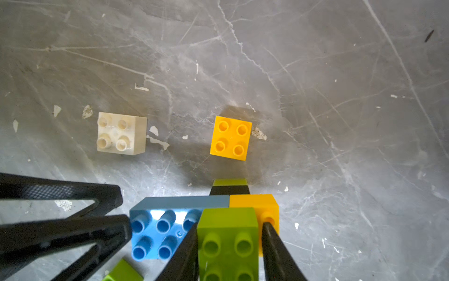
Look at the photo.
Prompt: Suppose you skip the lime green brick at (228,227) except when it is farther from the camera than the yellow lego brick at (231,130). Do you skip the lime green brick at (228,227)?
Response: yes

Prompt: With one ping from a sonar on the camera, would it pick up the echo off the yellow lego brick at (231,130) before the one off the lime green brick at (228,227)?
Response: no

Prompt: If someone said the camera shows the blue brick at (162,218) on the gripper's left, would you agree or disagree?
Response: agree

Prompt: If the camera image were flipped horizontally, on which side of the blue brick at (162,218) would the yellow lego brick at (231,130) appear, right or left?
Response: left

